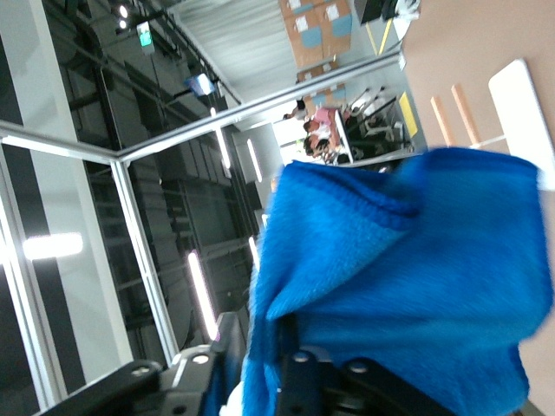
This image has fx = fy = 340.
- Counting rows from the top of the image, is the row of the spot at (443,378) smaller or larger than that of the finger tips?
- larger
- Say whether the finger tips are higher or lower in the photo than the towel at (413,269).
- lower
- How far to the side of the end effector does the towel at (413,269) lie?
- right: 6.7 cm
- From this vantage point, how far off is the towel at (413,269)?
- ~14.0 cm
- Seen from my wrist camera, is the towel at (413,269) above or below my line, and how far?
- up: 3.7 cm
